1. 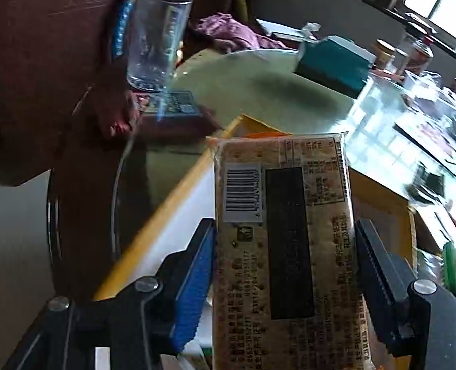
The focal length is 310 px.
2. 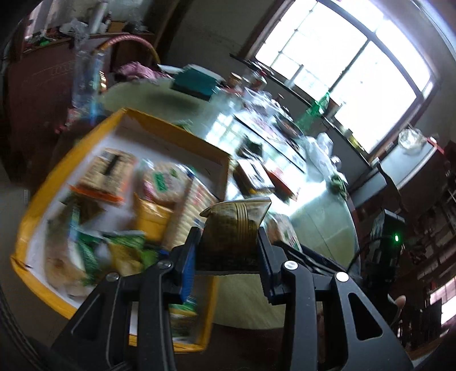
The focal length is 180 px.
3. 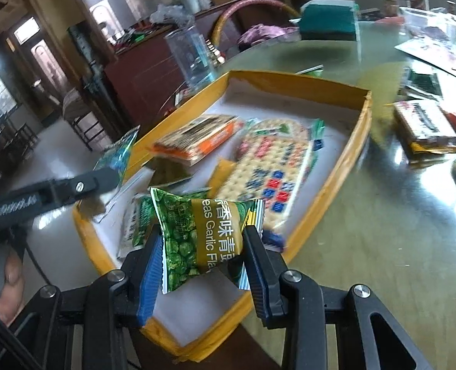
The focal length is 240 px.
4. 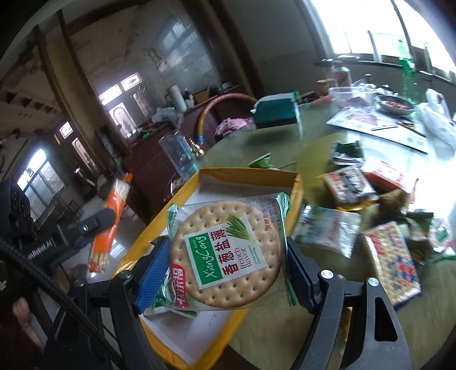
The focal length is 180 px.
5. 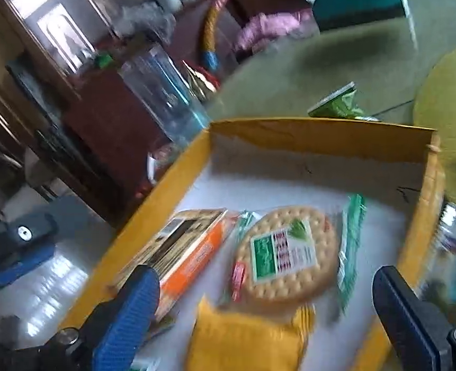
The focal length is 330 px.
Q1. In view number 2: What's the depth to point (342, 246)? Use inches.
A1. 18.0 in

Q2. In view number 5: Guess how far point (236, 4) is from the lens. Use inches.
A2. 50.9 in

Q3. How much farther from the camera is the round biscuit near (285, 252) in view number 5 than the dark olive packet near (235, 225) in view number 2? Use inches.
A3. 4.0 in

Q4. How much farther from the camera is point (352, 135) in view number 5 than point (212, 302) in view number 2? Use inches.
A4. 3.1 in

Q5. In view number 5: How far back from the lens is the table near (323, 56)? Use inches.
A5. 16.5 in

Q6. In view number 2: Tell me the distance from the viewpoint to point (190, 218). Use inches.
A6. 7.8 in

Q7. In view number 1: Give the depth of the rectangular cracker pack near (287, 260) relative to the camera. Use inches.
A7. 4.2 in

